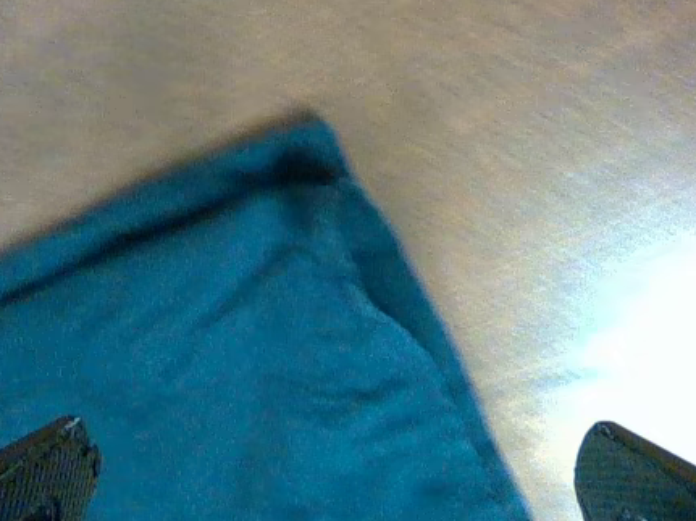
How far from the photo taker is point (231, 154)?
0.251 metres

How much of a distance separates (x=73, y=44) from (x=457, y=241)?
8.38 inches

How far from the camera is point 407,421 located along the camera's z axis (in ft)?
0.856

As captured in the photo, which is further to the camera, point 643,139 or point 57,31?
point 57,31

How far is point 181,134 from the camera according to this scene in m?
0.255

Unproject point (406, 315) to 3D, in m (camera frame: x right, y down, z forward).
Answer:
(0.028, 0.026, 0.252)

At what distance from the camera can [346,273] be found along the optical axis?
0.249m

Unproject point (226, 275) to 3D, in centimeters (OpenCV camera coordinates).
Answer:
(-5.9, 0.7, 25.5)

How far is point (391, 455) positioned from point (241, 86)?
0.644 ft

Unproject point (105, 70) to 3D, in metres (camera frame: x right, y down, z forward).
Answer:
(-0.120, -0.095, 0.255)

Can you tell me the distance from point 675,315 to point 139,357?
25.9 cm

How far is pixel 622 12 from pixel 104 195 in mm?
256

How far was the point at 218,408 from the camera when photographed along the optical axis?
27.1 centimetres

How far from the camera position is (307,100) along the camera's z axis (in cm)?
24.4

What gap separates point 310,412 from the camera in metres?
0.267

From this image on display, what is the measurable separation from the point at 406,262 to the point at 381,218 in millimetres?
24

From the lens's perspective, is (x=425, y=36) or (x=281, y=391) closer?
(x=425, y=36)

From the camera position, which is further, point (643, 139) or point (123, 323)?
point (123, 323)

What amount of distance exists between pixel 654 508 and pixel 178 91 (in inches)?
9.73

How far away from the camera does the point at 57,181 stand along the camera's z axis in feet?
0.882

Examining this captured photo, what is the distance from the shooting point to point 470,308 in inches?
9.90
